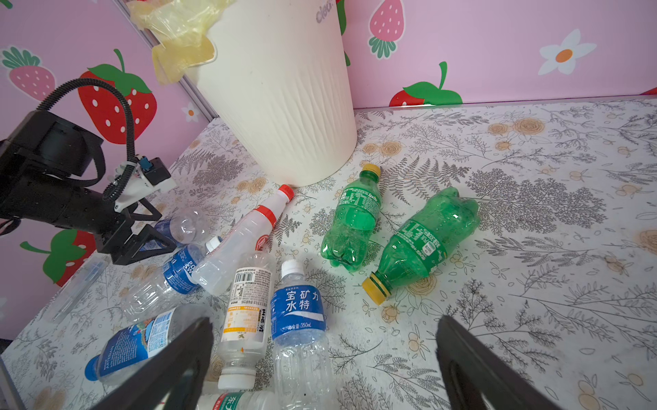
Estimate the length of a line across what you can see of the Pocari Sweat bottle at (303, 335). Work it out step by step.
Physical size ≈ 5.6 cm
Endpoints: (273, 340), (324, 332)
Size in pixels = sqrt((324 - 273)^2 + (340 - 332)^2) = 52 px
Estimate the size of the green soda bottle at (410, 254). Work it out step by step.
Physical size ≈ 15.7 cm
Endpoints: (369, 295), (467, 199)
Size in pixels = sqrt((467 - 369)^2 + (295 - 199)^2) = 137 px
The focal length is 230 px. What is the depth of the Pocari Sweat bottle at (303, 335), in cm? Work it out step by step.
Depth = focal length * physical size / size in pixels = 230 * 5.6 / 52 = 24.8 cm
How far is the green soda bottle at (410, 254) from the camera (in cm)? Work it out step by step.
Depth = focal length * physical size / size in pixels = 230 * 15.7 / 137 = 26.4 cm
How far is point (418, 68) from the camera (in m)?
0.465
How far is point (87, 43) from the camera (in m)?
0.557
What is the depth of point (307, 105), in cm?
33.8
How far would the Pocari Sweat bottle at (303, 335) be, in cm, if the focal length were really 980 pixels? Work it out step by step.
Depth = focal length * physical size / size in pixels = 980 * 5.6 / 52 = 105.5 cm
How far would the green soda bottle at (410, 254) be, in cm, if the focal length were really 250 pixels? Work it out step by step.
Depth = focal length * physical size / size in pixels = 250 * 15.7 / 137 = 28.6 cm
